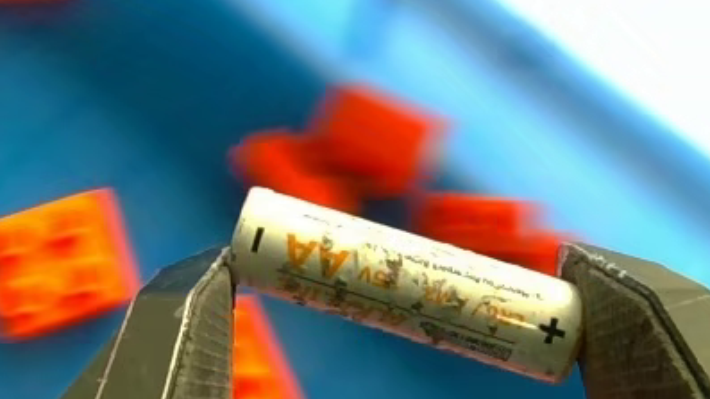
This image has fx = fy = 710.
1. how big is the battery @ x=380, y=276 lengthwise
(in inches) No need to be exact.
~2 inches
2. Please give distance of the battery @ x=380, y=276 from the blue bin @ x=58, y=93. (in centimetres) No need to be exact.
~13 centimetres
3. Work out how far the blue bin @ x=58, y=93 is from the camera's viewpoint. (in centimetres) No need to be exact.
~19 centimetres
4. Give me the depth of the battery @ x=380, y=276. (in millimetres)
~95 millimetres
